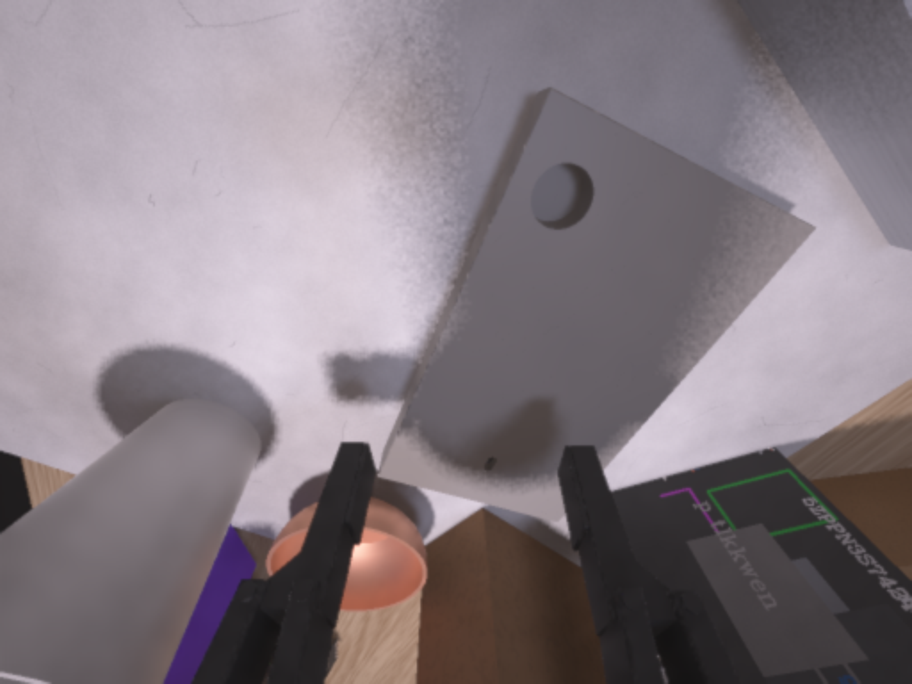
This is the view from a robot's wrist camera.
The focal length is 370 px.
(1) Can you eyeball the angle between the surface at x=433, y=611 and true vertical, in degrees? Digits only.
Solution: 0
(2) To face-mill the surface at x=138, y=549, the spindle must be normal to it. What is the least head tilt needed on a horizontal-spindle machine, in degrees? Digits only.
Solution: 6
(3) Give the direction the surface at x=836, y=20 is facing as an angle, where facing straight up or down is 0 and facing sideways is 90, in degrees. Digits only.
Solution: 90
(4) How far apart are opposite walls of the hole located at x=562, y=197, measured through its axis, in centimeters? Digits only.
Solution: 2.0
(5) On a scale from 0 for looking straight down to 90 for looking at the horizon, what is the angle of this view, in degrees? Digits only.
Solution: 30
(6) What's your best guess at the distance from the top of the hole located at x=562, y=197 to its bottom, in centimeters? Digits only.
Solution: 1.3
